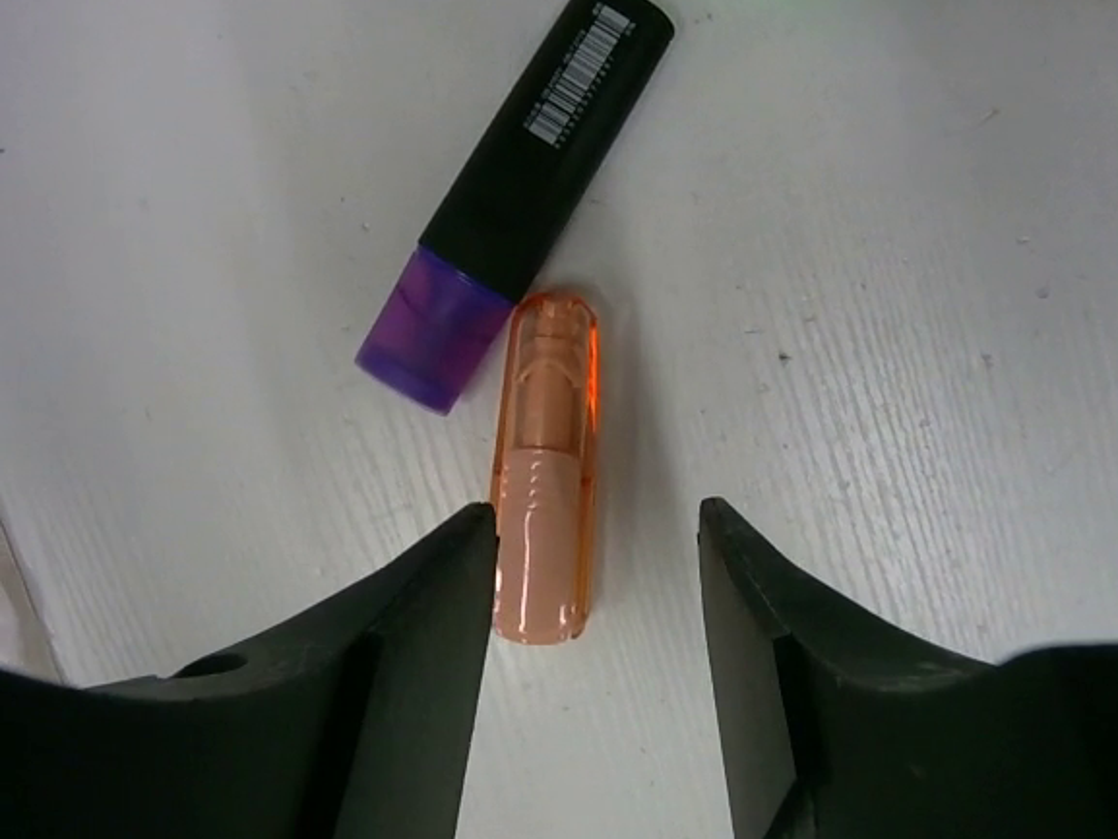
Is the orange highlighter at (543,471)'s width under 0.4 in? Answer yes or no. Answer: no
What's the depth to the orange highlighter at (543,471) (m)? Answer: roughly 0.179 m
